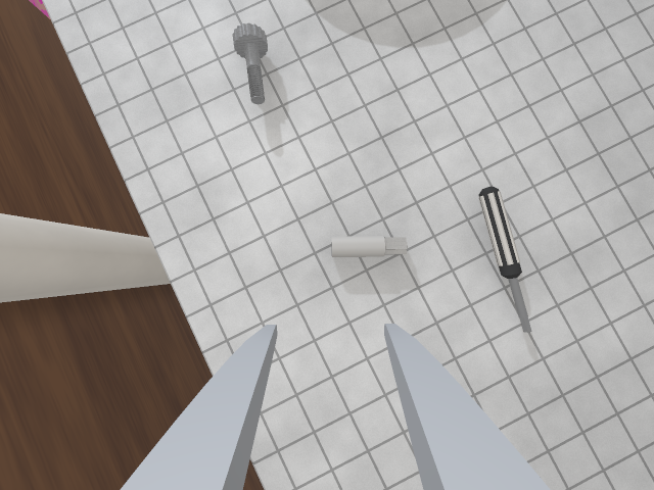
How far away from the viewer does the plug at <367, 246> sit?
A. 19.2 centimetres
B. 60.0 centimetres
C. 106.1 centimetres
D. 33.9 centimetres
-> A
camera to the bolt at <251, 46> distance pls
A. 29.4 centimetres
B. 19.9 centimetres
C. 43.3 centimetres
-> B
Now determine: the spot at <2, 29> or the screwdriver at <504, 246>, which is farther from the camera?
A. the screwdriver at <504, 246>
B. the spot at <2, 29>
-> B
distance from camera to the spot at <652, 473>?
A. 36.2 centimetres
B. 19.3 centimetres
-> B
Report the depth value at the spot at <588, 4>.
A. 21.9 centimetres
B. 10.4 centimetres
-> A
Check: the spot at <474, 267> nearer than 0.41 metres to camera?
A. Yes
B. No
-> A
